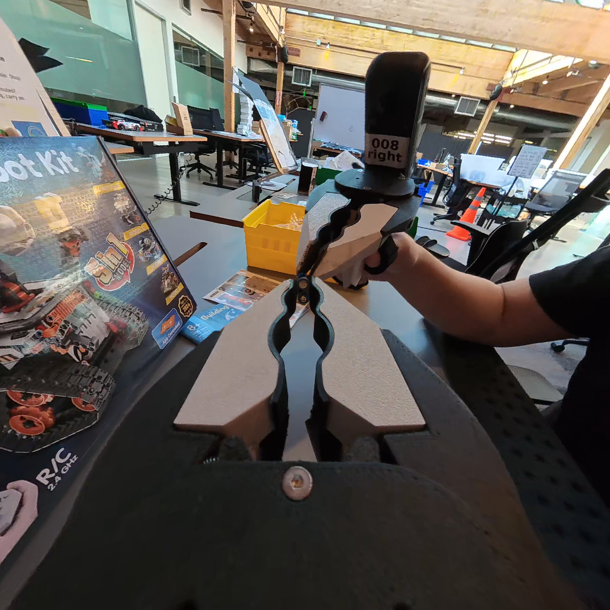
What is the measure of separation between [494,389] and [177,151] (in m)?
3.05

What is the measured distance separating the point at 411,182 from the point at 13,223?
0.32 meters

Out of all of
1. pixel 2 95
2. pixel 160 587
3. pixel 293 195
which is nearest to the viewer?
pixel 160 587

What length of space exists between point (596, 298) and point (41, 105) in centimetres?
68.5

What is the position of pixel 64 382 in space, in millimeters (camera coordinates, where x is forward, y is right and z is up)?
(199, -187, -60)

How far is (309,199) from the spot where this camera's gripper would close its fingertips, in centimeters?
9.7

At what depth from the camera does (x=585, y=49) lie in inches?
161.09

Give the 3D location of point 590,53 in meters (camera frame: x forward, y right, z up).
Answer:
(4.095, 4.562, 4.028)

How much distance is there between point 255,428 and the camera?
0.07 m

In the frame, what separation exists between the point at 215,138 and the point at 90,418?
4883 millimetres

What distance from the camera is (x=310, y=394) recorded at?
12.35 inches

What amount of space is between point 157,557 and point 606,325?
474mm

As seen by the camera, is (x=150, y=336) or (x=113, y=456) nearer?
(x=113, y=456)

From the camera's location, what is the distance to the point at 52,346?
19.6 centimetres

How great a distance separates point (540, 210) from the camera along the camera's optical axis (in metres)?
4.19

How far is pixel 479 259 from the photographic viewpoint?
39.56 inches

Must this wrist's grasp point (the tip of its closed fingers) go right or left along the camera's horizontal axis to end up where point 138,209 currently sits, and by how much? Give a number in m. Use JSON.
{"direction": "left", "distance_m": 0.197}

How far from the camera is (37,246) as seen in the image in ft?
0.65

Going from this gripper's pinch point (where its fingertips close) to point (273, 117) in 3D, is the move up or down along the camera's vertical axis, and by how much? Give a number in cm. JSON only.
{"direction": "up", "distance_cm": 92.9}

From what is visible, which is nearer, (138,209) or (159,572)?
(159,572)

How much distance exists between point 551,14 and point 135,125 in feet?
21.18

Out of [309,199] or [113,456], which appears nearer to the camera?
[113,456]

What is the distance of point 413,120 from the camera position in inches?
7.95

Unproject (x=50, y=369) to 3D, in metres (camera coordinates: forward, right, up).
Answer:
(0.192, -0.190, -0.049)

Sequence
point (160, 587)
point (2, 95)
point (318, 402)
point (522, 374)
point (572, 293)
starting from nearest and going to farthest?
point (160, 587) → point (318, 402) → point (2, 95) → point (572, 293) → point (522, 374)

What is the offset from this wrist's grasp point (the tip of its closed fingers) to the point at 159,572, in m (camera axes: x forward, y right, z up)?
(-0.113, -0.022, -0.056)

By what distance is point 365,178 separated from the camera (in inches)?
9.34
